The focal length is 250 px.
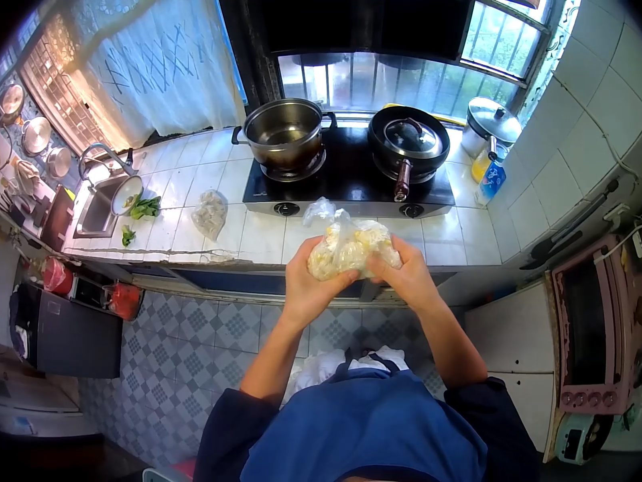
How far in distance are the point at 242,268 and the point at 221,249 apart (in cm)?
10.7

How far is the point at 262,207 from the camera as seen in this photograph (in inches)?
32.21

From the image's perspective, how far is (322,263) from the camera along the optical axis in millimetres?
323

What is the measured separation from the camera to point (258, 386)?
1.093ft

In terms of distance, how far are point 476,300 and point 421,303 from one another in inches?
47.47

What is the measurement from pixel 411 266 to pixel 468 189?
0.763 meters

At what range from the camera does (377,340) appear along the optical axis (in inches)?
53.16

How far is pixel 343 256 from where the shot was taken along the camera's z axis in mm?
325

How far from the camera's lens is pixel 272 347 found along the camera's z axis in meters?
0.333

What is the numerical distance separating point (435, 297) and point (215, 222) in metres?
0.749

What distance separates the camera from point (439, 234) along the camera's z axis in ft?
2.527

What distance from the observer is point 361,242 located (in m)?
0.322

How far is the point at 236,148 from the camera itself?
0.992 metres

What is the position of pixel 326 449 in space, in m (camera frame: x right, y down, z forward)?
(0.003, 0.232, 0.204)

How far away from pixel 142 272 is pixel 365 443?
5.687ft

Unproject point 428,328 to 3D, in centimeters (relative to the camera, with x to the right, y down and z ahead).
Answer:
(16.0, 12.9, 32.8)

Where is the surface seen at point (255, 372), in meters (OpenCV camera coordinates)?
(-0.104, 0.204, 0.339)

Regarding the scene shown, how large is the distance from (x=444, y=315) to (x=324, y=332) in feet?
3.808
